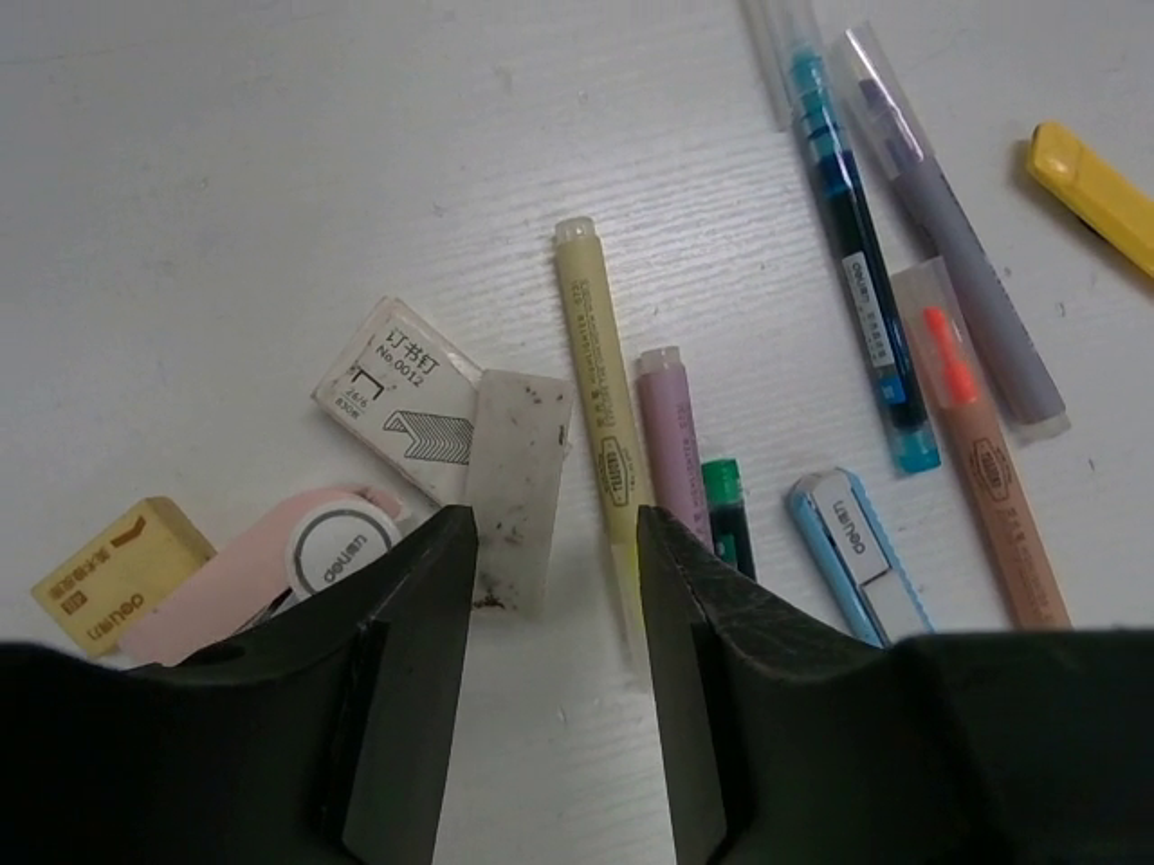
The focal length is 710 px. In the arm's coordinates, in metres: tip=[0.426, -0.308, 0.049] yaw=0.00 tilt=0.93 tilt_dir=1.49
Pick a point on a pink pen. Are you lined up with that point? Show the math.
Pink pen: pixel (671, 437)
Where the gripper would land, going straight down: (551, 516)
Error right in the picture ≈ 0.030 m
Error up in the picture ≈ 0.018 m
Picture right, in the arm's axes = (cos(yaw), sin(yaw)) = (cos(0.00), sin(0.00)) = (1.000, 0.000)
Picture up, in the arm's axes = (-sin(yaw), cos(yaw)) = (0.000, 1.000)
Move = error right · picture right + error up · picture up = 0.030 · (1.000, 0.000) + 0.018 · (0.000, 1.000) = (0.030, 0.018) m
Target = tip + move = (0.426, -0.308) + (0.030, 0.018) = (0.456, -0.290) m
Length of the move = √(0.030² + 0.018²) = 0.035 m
Lined up (within 0.02 m)? 0.035 ≥ 0.02, so no
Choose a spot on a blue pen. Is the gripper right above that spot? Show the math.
Blue pen: pixel (796, 35)
Where the gripper would land, going straight down: (551, 516)
Error right in the picture ≈ 0.066 m
Error up in the picture ≈ 0.124 m
Picture right, in the arm's axes = (cos(yaw), sin(yaw)) = (cos(0.00), sin(0.00)) = (1.000, 0.000)
Picture up, in the arm's axes = (-sin(yaw), cos(yaw)) = (0.000, 1.000)
Move = error right · picture right + error up · picture up = 0.066 · (1.000, 0.000) + 0.124 · (0.000, 1.000) = (0.066, 0.124) m
Target = tip + move = (0.426, -0.308) + (0.066, 0.124) = (0.492, -0.184) m
Length of the move = √(0.066² + 0.124²) = 0.140 m
Lined up (within 0.02 m)? 0.140 ≥ 0.02, so no
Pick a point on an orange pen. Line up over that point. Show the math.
Orange pen: pixel (943, 352)
Where the gripper would land, going straight down: (551, 516)
Error right in the picture ≈ 0.102 m
Error up in the picture ≈ 0.040 m
Picture right, in the arm's axes = (cos(yaw), sin(yaw)) = (cos(0.00), sin(0.00)) = (1.000, 0.000)
Picture up, in the arm's axes = (-sin(yaw), cos(yaw)) = (0.000, 1.000)
Move = error right · picture right + error up · picture up = 0.102 · (1.000, 0.000) + 0.040 · (0.000, 1.000) = (0.102, 0.040) m
Target = tip + move = (0.426, -0.308) + (0.102, 0.040) = (0.528, -0.268) m
Length of the move = √(0.102² + 0.040²) = 0.110 m
Lined up before the move (within 0.02 m)? 0.110 ≥ 0.02, so no
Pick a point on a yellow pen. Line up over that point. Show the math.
Yellow pen: pixel (1104, 199)
Where the gripper would land, going straight down: (551, 516)
Error right in the picture ≈ 0.147 m
Error up in the picture ≈ 0.080 m
Picture right, in the arm's axes = (cos(yaw), sin(yaw)) = (cos(0.00), sin(0.00)) = (1.000, 0.000)
Picture up, in the arm's axes = (-sin(yaw), cos(yaw)) = (0.000, 1.000)
Move = error right · picture right + error up · picture up = 0.147 · (1.000, 0.000) + 0.080 · (0.000, 1.000) = (0.147, 0.080) m
Target = tip + move = (0.426, -0.308) + (0.147, 0.080) = (0.573, -0.228) m
Length of the move = √(0.147² + 0.080²) = 0.167 m
Lined up before the move (within 0.02 m)? 0.167 ≥ 0.02, so no
